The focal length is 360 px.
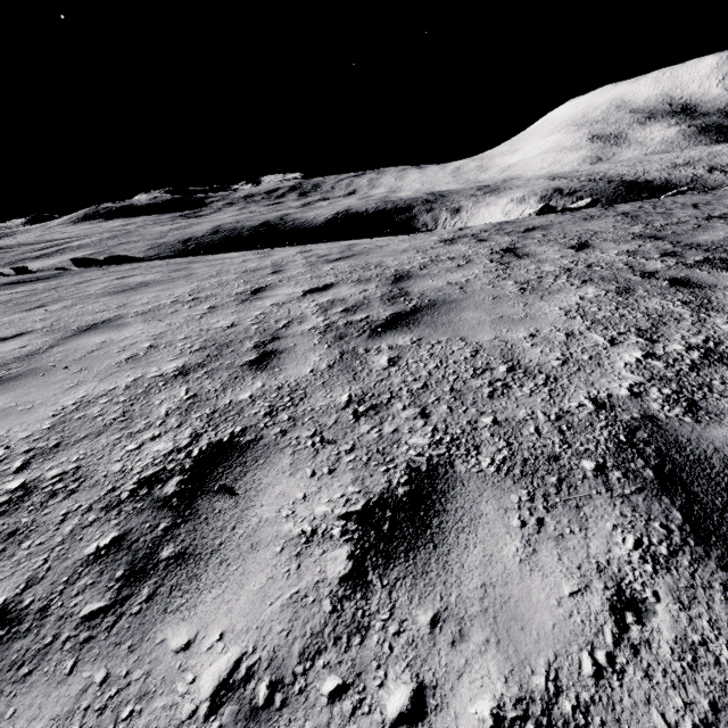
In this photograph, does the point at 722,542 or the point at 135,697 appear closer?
the point at 135,697

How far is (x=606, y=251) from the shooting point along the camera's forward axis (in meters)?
5.16

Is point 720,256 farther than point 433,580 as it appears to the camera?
Yes

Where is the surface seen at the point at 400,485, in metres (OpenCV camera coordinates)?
(0.17, 0.55, 1.64)

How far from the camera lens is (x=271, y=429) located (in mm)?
2148

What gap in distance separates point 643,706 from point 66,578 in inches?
75.0

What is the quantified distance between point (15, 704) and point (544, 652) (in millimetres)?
1521

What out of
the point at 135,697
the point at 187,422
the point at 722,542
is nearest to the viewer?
the point at 135,697

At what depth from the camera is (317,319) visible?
3.92 m

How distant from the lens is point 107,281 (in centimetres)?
802

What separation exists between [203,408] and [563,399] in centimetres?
226

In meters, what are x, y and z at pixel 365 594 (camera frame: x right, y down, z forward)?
(0.01, 0.77, 1.22)

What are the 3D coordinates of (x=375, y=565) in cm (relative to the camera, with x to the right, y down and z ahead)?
(4, 72, 131)

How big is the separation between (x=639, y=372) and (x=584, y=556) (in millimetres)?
1502

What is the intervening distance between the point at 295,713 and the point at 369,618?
0.30m

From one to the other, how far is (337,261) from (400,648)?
21.9 feet

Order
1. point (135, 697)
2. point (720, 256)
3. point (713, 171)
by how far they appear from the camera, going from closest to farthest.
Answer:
point (135, 697) → point (720, 256) → point (713, 171)

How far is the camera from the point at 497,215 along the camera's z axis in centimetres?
7612

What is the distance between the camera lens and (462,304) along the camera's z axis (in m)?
3.80

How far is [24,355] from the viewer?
398 cm

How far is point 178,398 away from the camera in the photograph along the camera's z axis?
8.64ft

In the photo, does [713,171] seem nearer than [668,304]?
No

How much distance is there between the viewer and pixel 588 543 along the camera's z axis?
1291 mm
